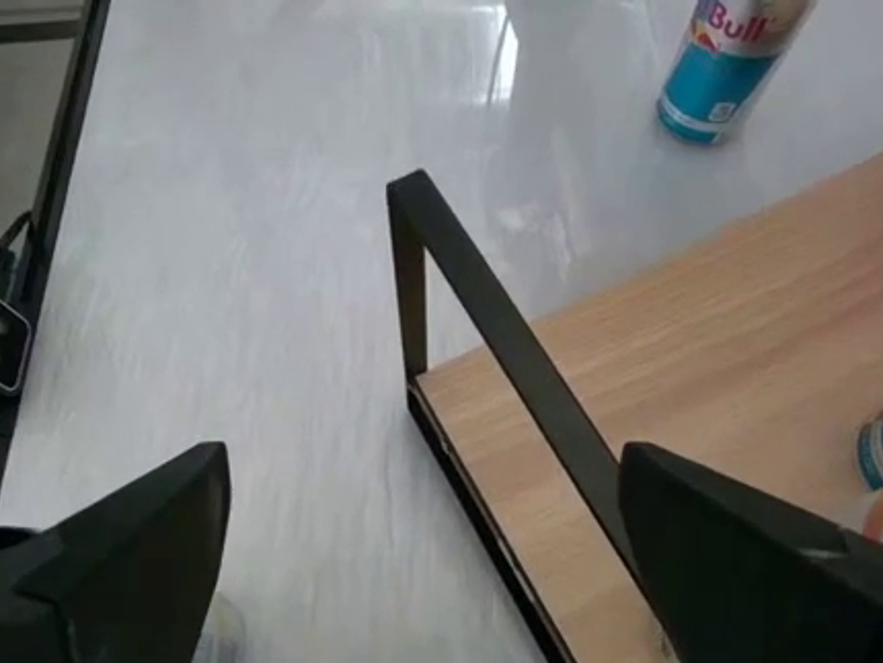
**Question:** To tow the slim blue-tabbed can near (723, 74) closer to the centre of the photo, which side of it should the rope be tied to, left or right?
**Answer:** Left.

**Question:** Tapping the long light-wood shelf board near (732, 360) on its left edge sends it which way, away from the centre or toward the centre of the image?
**Answer:** Away from the centre.

